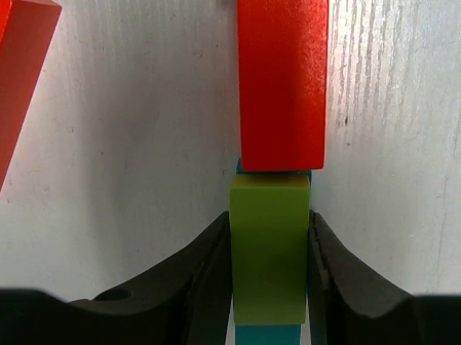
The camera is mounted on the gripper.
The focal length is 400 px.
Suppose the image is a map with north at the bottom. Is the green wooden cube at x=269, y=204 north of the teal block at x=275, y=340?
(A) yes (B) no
B
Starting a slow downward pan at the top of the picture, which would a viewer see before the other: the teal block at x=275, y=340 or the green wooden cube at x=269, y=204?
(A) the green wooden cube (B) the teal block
A
